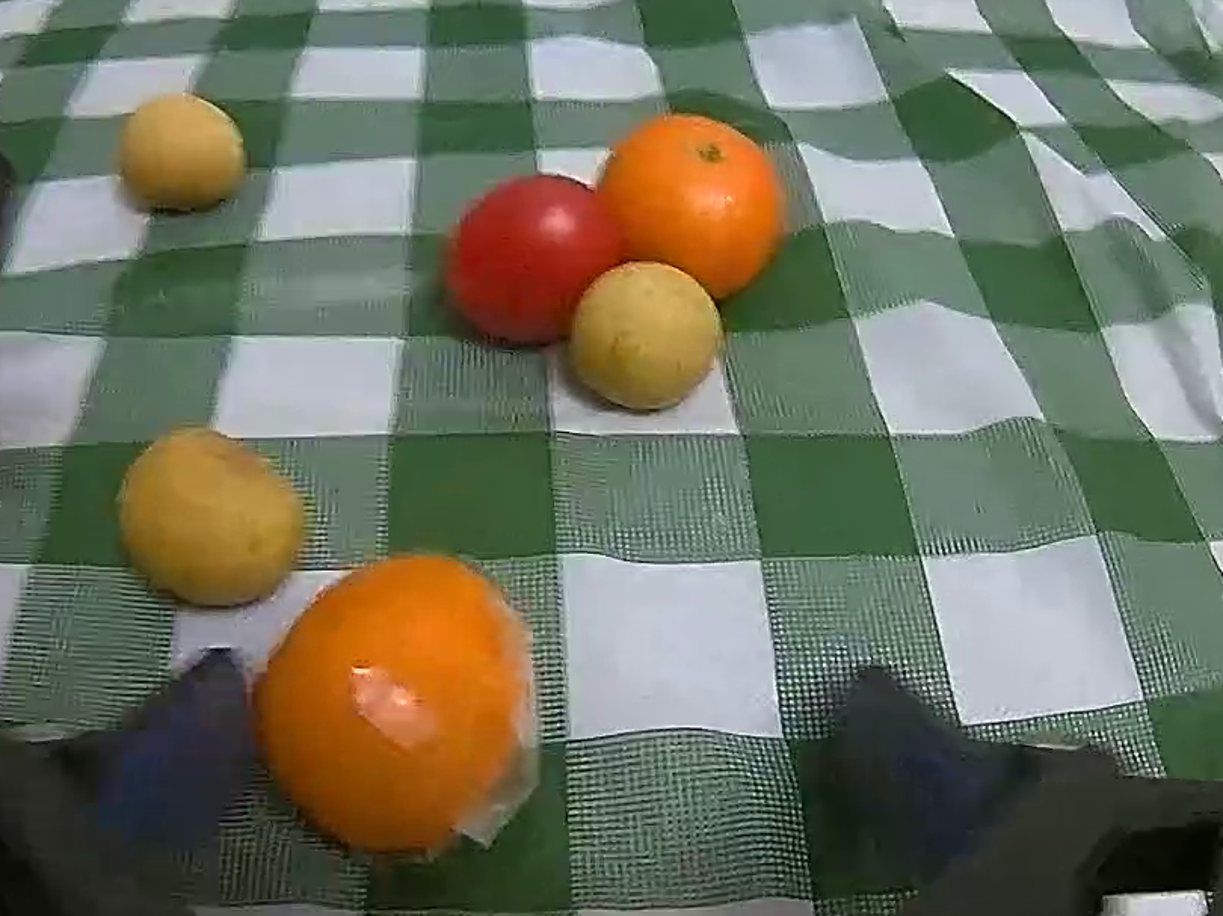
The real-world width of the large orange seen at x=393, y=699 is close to 1.5 in.
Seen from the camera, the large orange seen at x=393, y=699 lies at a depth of 5.1 in.
